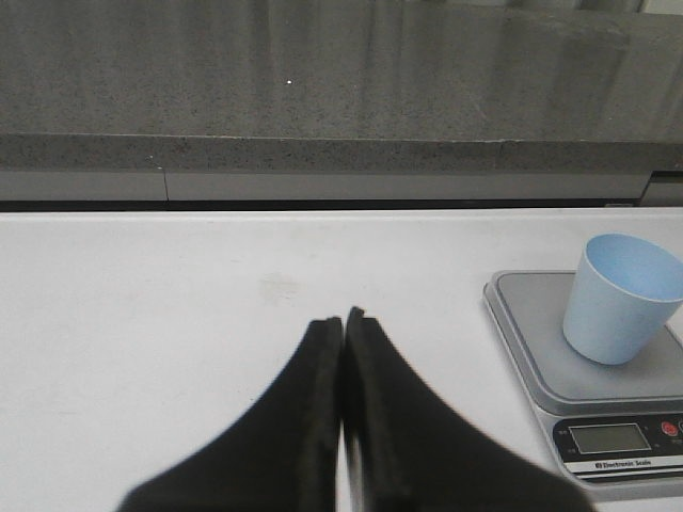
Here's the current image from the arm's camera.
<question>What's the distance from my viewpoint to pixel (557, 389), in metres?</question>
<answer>Its depth is about 0.391 metres.</answer>
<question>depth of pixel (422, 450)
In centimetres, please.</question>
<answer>Close to 6.8 centimetres.</answer>
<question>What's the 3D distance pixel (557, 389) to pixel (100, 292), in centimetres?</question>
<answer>That's roughly 39.8 centimetres.</answer>
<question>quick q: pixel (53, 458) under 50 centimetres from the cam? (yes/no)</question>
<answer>yes</answer>
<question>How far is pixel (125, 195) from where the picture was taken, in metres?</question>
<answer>Maybe 0.588 metres.</answer>
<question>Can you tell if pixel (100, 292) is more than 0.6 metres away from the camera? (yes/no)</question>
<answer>no</answer>
